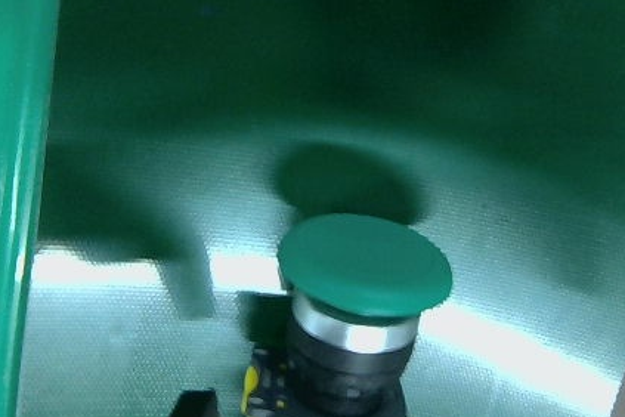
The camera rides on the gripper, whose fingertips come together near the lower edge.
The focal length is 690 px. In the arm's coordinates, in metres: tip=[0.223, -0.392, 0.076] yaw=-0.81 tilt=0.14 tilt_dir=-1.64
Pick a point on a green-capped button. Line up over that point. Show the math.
Green-capped button: pixel (364, 265)
Spot straight below the gripper: (415, 375)
Offset right in the image ≈ -0.014 m
Offset up in the image ≈ 0.039 m
Image right, in the arm's axes = (cos(yaw), sin(yaw)) = (cos(-0.81), sin(-0.81)) = (0.689, -0.724)
Image up, in the arm's axes = (-sin(yaw), cos(yaw)) = (0.724, 0.689)
Move = offset right * image right + offset up * image up = -0.014 * (0.689, -0.724) + 0.039 * (0.724, 0.689) = (0.019, 0.037) m
Target = tip + move = (0.223, -0.392) + (0.019, 0.037) = (0.242, -0.355) m
Length of the move = sqrt(0.019^2 + 0.037^2) = 0.042 m
Lined up already (within 0.02 m)? 0.042 >= 0.02, so no
